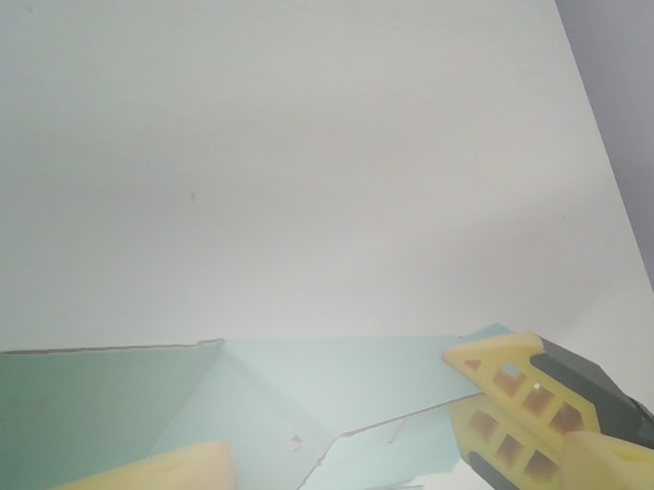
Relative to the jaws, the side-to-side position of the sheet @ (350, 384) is 0.4 inches to the left.
